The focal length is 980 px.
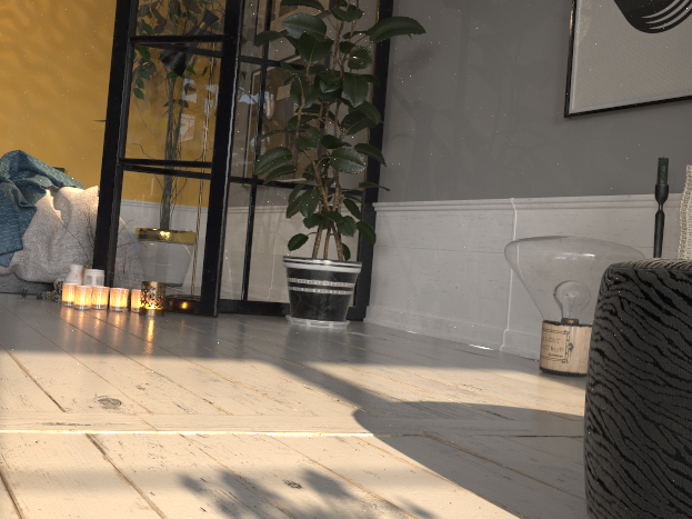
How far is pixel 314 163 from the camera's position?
14.0 ft

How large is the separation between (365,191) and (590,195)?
1.60 m

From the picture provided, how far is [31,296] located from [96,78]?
275 cm

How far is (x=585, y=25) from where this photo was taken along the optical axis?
3.57 meters

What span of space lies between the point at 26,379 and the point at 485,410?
1.00m

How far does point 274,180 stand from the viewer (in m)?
4.73

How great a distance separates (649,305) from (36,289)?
4090 millimetres

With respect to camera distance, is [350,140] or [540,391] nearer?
[540,391]

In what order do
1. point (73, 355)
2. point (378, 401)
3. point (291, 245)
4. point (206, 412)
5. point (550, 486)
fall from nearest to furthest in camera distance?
point (550, 486), point (206, 412), point (378, 401), point (73, 355), point (291, 245)

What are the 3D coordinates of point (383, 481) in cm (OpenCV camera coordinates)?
(5, 31, 142)

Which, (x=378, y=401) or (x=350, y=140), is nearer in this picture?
(x=378, y=401)

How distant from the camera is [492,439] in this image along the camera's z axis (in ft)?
6.07

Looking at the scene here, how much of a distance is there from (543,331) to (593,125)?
83cm

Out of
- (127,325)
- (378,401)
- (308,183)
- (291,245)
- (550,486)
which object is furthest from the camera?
(308,183)

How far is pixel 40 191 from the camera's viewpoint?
483cm

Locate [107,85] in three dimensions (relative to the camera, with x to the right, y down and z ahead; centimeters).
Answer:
(-173, -126, 698)

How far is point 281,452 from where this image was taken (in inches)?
60.8

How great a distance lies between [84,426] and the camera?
1.60 metres

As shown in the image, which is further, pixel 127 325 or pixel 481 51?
pixel 481 51

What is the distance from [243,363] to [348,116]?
2.11 m

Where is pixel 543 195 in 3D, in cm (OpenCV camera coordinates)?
(74, -25, 377)

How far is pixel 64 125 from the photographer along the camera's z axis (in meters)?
6.86

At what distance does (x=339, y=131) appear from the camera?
192 inches
